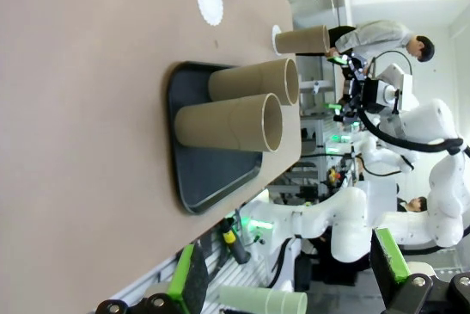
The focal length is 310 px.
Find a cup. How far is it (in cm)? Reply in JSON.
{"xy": [276, 77], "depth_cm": 51.7}
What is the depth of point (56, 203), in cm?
27.8
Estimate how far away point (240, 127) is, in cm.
42.6
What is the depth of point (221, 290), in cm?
87.2
